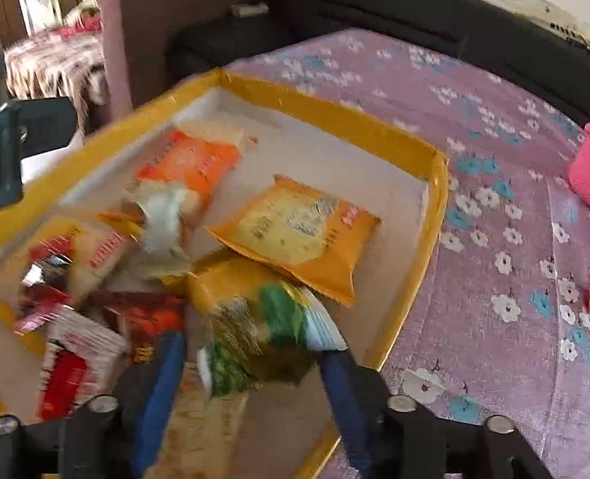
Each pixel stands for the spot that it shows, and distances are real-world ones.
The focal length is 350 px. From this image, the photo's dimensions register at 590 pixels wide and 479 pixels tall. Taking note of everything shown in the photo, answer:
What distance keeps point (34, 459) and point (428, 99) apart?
1.611ft

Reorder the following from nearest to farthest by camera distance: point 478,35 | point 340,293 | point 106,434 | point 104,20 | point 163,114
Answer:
point 106,434
point 340,293
point 163,114
point 104,20
point 478,35

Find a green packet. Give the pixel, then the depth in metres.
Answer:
(269, 334), 0.119 metres

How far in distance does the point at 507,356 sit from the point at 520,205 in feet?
0.521

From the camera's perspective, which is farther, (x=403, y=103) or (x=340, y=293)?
(x=403, y=103)

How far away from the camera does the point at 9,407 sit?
0.407 feet

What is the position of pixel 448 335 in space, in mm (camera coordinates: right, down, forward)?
(96, 58, 197)

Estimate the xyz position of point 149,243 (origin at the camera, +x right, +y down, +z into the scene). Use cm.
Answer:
(-8.0, 0.2, 18.2)

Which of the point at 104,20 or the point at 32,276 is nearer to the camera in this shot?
the point at 32,276

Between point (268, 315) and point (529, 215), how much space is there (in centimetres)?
28.3

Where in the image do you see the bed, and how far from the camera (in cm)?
(497,175), 30.2 cm

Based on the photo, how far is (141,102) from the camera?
121.5 cm

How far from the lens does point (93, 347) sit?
0.133 metres

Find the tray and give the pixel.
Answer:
[434,209]

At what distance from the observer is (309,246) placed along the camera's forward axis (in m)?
0.177

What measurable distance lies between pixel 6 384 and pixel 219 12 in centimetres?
151.7

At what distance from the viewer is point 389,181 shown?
27.5cm

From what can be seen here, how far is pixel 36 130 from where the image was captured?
84 millimetres

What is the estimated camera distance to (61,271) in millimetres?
157

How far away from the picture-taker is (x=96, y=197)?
218 millimetres
